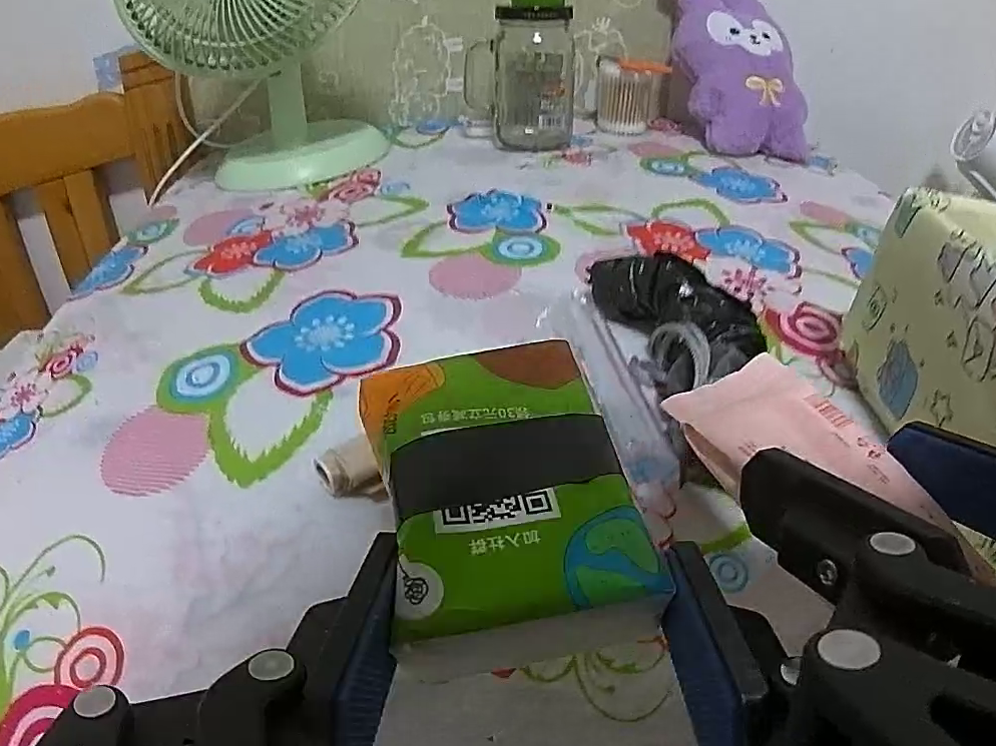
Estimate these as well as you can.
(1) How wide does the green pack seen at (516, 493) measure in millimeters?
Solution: 45
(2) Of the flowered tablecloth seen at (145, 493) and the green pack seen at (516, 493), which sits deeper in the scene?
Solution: flowered tablecloth
